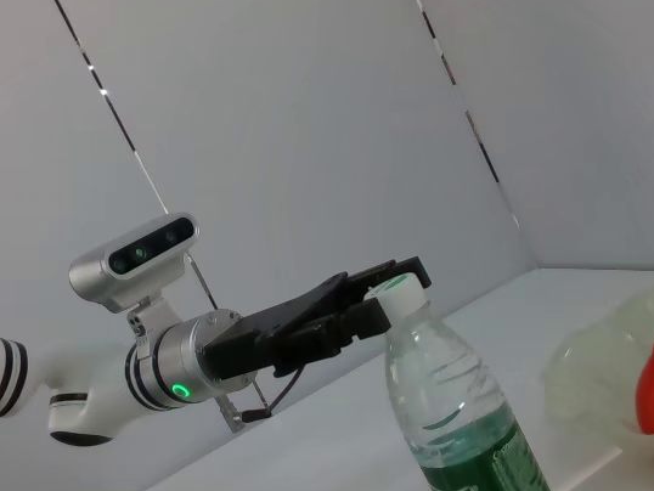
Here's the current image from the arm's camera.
Prompt: Which one's further back, pixel column 214, row 50 or pixel column 376, row 418?
Response: I think pixel column 214, row 50.

Prompt: Estimate the distance from the camera to pixel column 494, row 242.
Response: Looks like 984 millimeters.

Prompt: So how far away from us is pixel column 528, row 96 in this picture?
Response: Estimated at 843 millimeters.

Prompt: How far is pixel column 296, row 148 from pixel column 11, row 439?
Response: Just about 471 millimeters.

